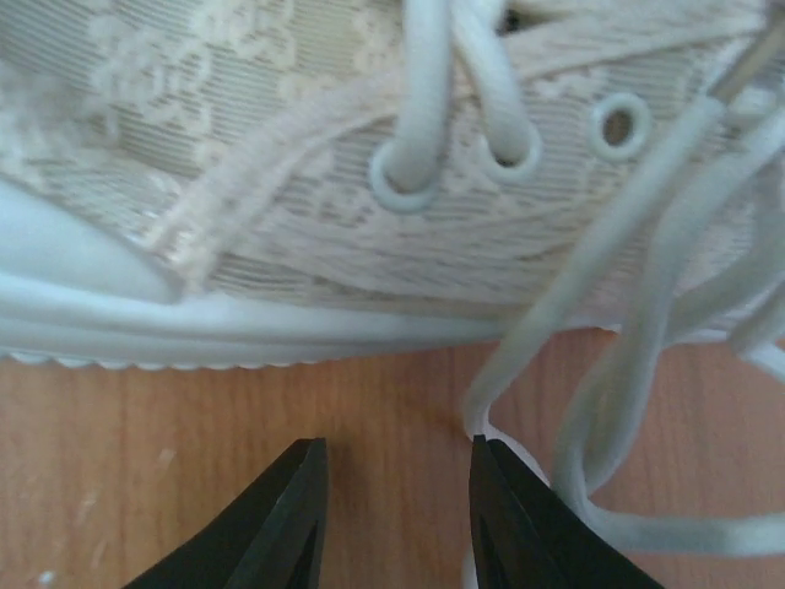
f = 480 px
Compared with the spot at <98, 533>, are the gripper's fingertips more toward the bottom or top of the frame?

top

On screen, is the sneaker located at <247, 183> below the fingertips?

no

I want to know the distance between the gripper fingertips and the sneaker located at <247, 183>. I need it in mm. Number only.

65

